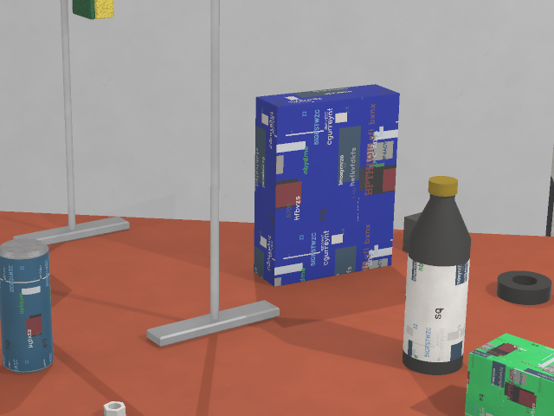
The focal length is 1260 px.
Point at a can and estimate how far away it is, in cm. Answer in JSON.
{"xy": [25, 306], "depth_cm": 129.1}
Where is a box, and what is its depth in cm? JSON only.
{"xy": [325, 182], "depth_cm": 155.3}
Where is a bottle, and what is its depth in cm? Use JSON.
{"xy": [437, 284], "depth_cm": 130.1}
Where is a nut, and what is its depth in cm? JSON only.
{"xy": [114, 409], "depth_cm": 122.5}
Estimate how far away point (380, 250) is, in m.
1.623
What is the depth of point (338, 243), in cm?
158.8
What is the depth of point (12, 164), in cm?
199.8
